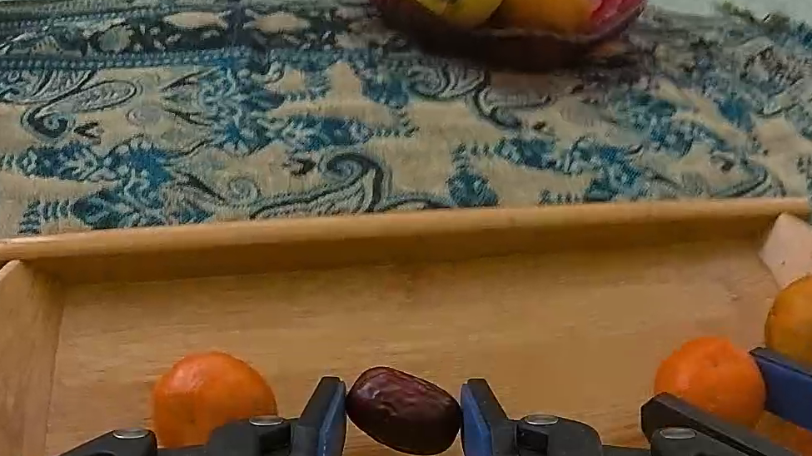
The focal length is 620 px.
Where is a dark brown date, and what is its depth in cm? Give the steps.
Pixel: (403, 422)
Endpoints: (388, 447), (418, 377)
Size in the image = sqrt((418 - 388)**2 + (447 - 377)**2) = 76 px
Actual size ~ 1.8 cm
Depth = focal length * actual size / size in the image = 620 * 1.8 / 76 = 14.7 cm
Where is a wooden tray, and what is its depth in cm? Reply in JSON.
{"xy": [378, 239], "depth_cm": 21.7}
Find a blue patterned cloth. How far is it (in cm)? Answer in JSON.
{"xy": [161, 135], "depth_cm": 27.2}
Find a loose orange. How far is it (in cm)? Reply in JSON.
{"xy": [211, 397], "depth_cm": 15.0}
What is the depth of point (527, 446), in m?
0.101
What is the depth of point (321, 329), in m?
0.204
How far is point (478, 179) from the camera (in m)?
0.279
